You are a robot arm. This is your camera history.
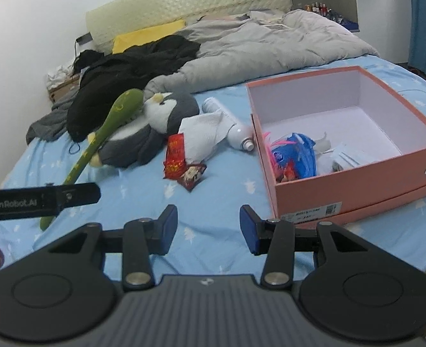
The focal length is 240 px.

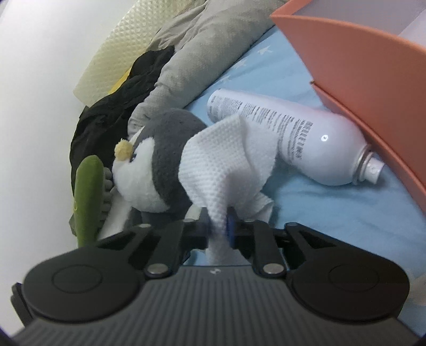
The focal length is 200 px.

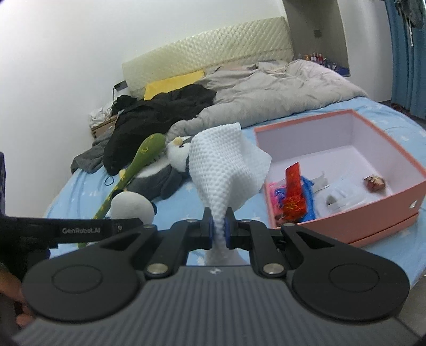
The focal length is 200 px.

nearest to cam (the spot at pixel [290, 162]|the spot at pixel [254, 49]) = The spot at pixel [290, 162].
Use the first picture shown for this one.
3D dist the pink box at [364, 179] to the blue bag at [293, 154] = 6 inches.
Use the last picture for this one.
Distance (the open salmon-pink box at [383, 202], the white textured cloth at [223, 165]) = 10 inches.
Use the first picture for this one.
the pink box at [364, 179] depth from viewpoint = 11 inches.
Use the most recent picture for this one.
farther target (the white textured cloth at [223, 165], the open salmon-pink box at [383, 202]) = The open salmon-pink box.
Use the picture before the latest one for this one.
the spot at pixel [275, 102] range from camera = 7 inches.
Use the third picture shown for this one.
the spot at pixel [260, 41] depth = 66 inches.
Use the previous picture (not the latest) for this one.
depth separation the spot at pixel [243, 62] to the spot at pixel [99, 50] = 36 inches.
